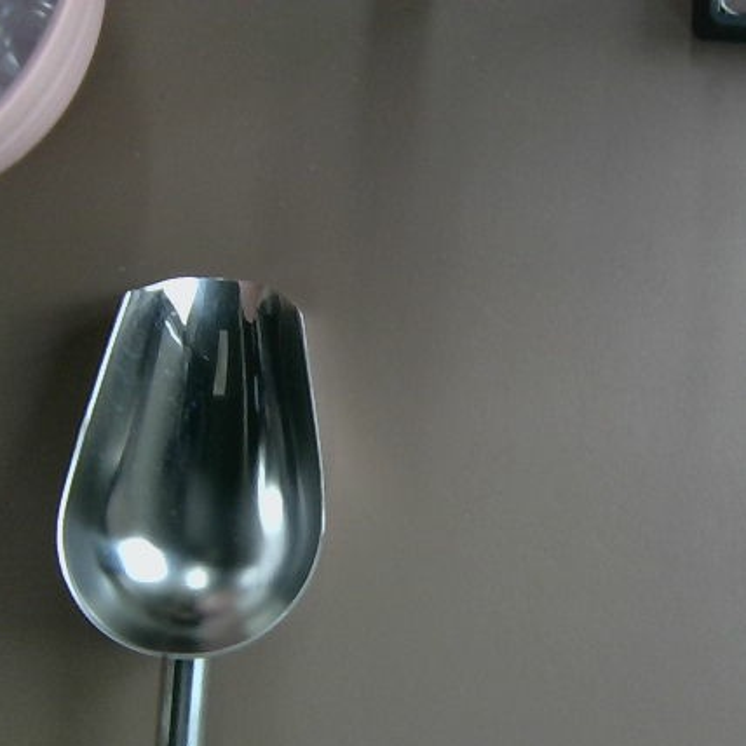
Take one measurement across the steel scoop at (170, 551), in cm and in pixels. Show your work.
Real size ≈ 9.3 cm
Endpoints: (58, 524), (303, 585)
Apparent size = √((303 − 58)² + (585 − 524)²) = 252 px
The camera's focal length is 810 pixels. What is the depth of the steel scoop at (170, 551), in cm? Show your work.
Depth = focal length × real size ÷ apparent size = 810 × 9.3 ÷ 252 = 29.9 cm
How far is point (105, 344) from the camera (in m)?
0.333
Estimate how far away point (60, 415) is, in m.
0.332
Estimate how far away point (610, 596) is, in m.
0.361
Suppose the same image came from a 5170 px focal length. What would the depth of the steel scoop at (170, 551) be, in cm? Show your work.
Depth = focal length × real size ÷ apparent size = 5170 × 9.3 ÷ 252 = 190.8 cm
